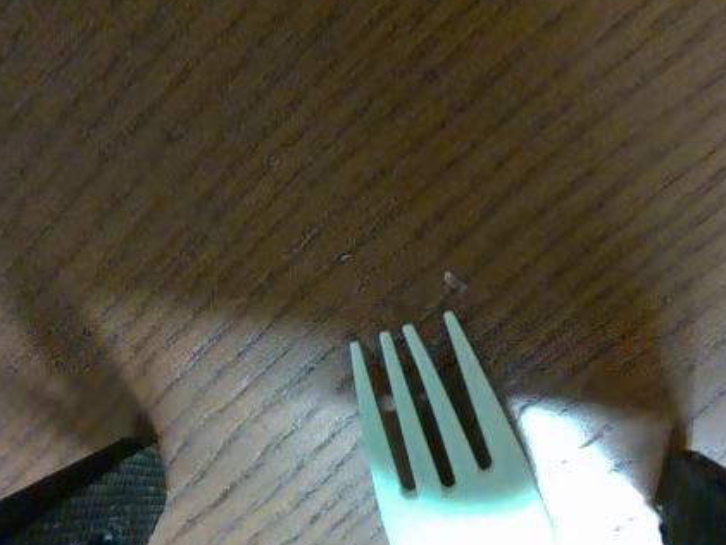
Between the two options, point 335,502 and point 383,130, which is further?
point 335,502

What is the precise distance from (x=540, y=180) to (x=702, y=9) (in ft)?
0.09

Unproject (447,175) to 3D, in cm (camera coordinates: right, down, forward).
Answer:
(1.2, -1.4, 7.7)

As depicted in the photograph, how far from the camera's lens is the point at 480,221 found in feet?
0.26

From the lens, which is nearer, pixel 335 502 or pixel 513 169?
pixel 513 169

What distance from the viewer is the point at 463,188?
7.8 centimetres

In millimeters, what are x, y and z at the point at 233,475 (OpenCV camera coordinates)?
(-22, 35, 98)

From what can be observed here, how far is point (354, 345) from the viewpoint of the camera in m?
0.09

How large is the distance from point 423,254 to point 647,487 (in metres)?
0.06

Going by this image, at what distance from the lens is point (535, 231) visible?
0.08m

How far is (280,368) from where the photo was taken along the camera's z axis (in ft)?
0.29

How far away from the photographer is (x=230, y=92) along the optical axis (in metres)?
0.08

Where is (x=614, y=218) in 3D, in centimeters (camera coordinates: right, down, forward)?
(3.6, -0.8, 7.7)

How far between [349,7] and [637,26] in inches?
1.45

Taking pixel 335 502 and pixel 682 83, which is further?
pixel 335 502

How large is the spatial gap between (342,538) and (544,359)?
1.95 inches

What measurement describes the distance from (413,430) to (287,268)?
32 millimetres

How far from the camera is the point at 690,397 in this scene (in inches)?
3.35

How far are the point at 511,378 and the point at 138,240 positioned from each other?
0.198ft

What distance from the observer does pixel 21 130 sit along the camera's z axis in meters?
0.08

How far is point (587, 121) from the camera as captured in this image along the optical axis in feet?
0.24
